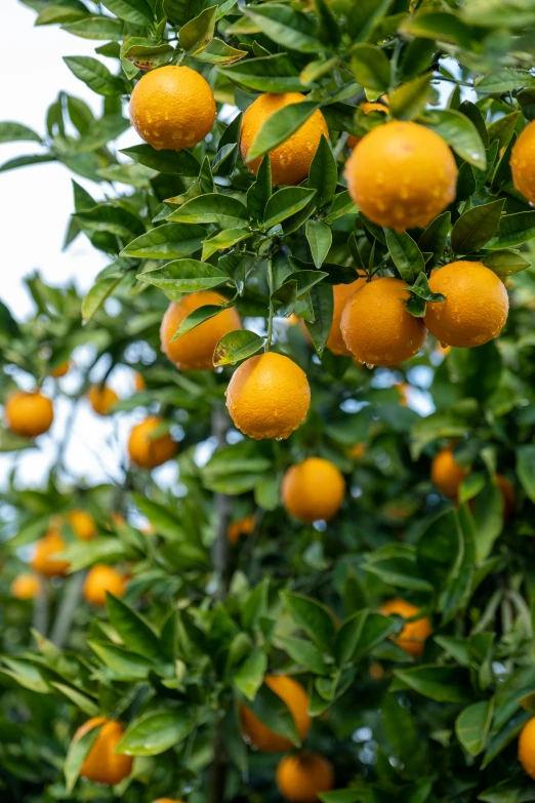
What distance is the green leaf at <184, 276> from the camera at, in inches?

Approx. 37.3in

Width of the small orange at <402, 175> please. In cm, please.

Approx. 7.1cm

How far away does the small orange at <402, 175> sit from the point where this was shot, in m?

Approx. 0.788m

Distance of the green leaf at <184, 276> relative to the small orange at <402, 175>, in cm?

Approx. 22.1cm

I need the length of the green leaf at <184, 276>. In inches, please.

Approx. 2.6in

